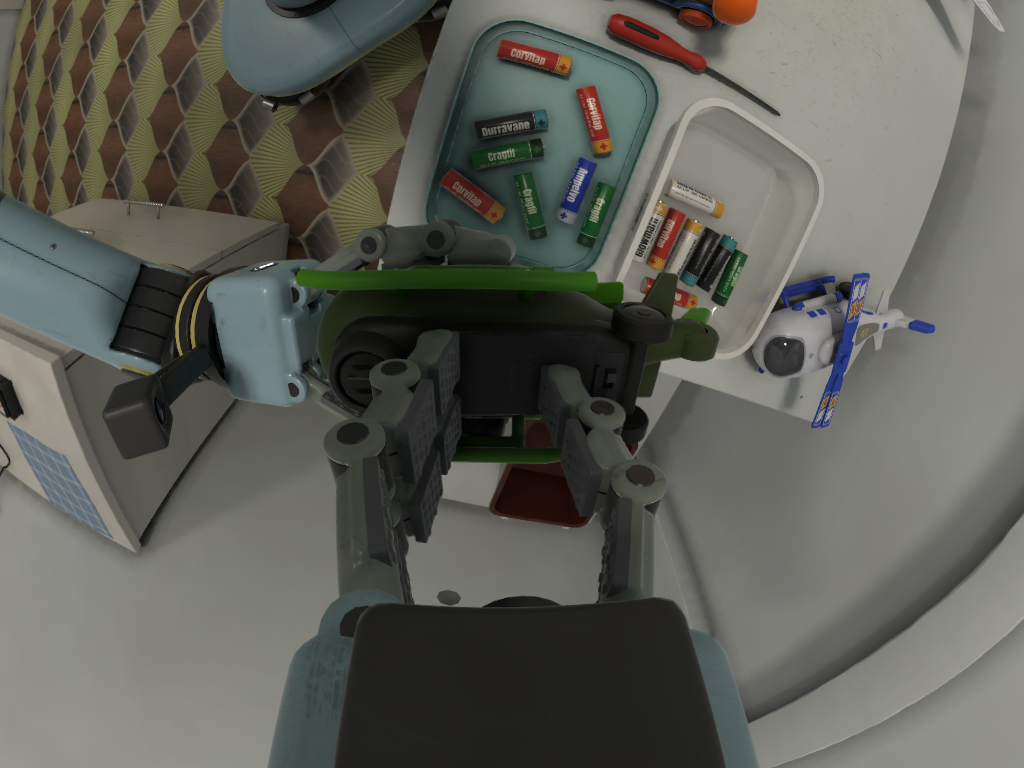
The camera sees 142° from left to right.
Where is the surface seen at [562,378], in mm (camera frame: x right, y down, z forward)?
(17, -2, 139)

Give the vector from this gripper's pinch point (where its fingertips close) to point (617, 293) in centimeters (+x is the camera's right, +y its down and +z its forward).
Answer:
(5.9, -5.2, 6.0)

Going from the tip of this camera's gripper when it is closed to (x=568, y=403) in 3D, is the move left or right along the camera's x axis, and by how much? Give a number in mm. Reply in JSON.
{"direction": "right", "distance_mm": 22}

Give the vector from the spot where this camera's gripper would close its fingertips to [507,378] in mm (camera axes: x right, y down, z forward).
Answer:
(3, -7, 6)

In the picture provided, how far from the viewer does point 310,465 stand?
2.818 feet

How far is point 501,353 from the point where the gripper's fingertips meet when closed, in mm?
16

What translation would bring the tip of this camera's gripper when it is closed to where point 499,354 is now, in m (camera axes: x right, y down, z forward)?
(0.000, -0.015, 0.001)

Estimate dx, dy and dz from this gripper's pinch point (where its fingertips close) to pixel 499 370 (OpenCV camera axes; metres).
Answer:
(0.000, -0.010, 0.004)

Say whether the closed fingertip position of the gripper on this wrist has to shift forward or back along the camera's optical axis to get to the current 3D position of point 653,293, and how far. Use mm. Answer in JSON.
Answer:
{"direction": "forward", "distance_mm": 28}

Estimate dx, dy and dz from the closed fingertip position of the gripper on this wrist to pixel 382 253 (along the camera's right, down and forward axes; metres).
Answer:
(-0.050, -0.059, 0.015)

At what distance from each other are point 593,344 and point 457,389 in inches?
2.09

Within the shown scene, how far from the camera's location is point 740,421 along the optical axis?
61.3 cm

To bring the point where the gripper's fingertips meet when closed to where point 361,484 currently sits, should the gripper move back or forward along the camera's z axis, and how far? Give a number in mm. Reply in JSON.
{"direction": "back", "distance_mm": 68}

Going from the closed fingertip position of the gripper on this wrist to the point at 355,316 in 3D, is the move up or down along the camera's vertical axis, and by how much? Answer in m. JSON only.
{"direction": "up", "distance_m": 0.030}

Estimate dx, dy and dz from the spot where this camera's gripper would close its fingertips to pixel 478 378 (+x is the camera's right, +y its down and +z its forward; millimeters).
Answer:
(-8, -7, 6)

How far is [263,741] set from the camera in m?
0.369

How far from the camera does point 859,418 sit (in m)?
0.383

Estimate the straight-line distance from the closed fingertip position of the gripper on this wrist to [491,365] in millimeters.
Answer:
12

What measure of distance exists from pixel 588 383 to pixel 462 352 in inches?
1.91

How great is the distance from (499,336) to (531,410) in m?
0.034
